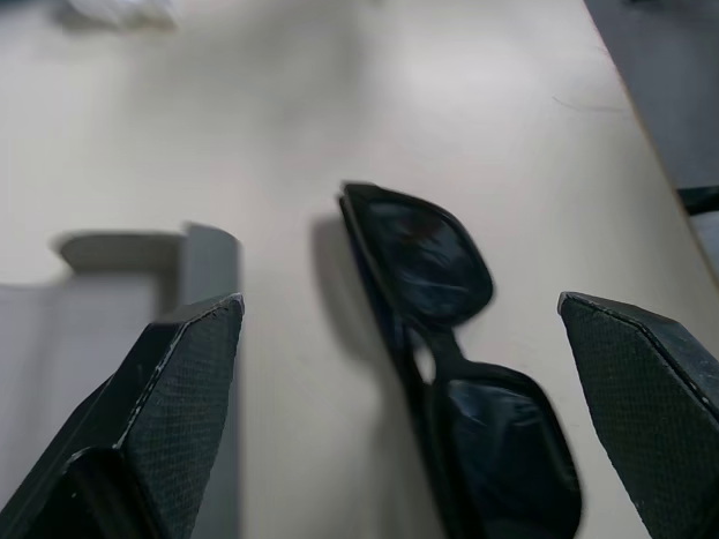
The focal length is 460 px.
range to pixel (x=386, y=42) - 23.3 cm.
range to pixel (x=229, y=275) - 13.8 cm.
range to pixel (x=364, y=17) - 24.1 cm.
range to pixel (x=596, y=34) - 25.0 cm.
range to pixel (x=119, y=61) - 21.8 cm.
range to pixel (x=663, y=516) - 6.7 cm.
